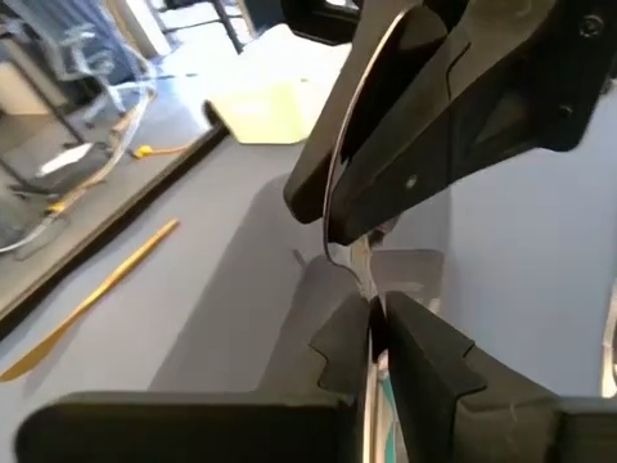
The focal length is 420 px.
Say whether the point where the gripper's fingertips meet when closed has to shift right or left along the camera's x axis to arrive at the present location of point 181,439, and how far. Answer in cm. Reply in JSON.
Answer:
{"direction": "left", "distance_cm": 2.8}

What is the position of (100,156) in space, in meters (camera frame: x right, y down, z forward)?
(-1.705, -0.620, 3.542)

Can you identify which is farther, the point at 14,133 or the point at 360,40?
the point at 14,133

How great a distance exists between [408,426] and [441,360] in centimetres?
2.3

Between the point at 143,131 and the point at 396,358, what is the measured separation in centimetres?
409.6

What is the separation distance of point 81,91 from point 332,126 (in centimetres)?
492.2

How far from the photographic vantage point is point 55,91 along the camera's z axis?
3924 millimetres

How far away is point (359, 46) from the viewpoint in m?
0.107

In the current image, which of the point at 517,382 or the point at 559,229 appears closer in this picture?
the point at 517,382

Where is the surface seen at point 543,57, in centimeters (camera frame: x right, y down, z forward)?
(5.2, -3.9, 8.9)

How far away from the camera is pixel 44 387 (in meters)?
0.372

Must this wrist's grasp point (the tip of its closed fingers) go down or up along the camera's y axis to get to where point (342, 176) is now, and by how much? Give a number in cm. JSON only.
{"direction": "up", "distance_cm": 3.3}

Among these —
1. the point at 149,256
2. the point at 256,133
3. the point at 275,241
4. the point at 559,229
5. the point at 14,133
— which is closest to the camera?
the point at 559,229

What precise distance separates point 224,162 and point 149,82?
4.610 meters

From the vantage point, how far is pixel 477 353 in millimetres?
70

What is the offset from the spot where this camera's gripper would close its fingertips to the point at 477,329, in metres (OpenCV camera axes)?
(0.092, 0.043, 0.152)

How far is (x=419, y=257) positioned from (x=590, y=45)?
0.246m

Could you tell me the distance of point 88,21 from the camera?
401.7cm

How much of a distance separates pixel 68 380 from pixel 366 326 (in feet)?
1.229

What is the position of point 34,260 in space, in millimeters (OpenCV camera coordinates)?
(-1736, 184, 2739)

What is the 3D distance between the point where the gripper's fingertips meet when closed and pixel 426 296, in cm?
19.7

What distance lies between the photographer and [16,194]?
355.2 cm

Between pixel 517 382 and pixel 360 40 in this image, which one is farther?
pixel 360 40

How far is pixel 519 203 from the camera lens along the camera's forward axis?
0.322m

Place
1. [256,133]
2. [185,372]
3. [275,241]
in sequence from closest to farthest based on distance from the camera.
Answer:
[185,372], [275,241], [256,133]

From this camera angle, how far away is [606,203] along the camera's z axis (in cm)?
29.1

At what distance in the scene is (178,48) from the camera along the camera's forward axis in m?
4.765
